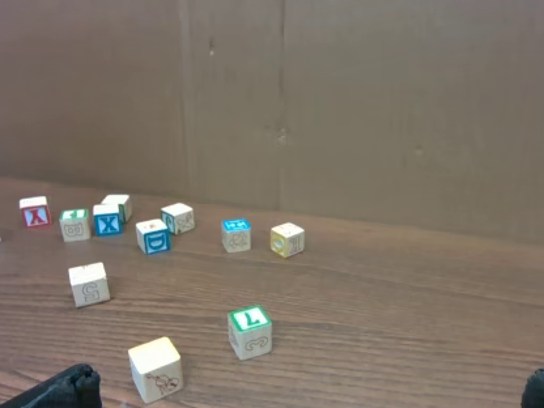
Do you know how wide the pale wooden cube at column 287, row 234 is (metres)? Roughly is fine.
0.04 m

Depth of the pale wooden cube at column 287, row 234 from the viewer (metres)? Roughly is fine.
0.51 m

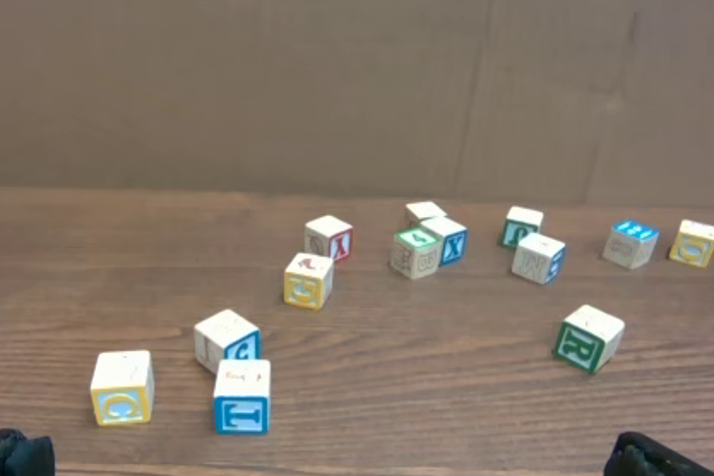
Do you know how wide the small wooden cube at column 242, row 391 is (metres)? Roughly is fine.
0.03 m

Depth of the small wooden cube at column 242, row 391 from the viewer (metres)? Roughly is fine.
0.31 m

